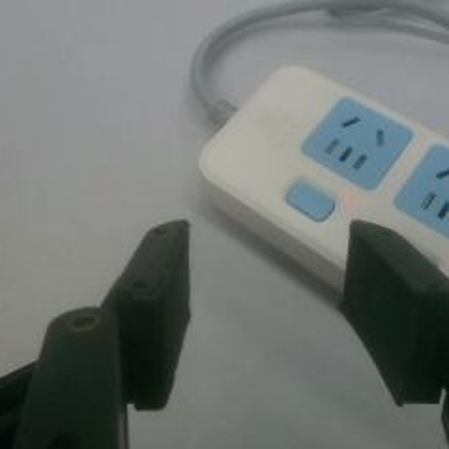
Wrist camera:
Measured from the camera, the white power strip at (317, 161) is 163 mm away.
The blue switch at (311, 201) measures 12 mm across.
From the lens, the blue switch at (311, 201) is about 156 mm away.
At full length, the blue switch at (311, 201) measures close to 17 mm.
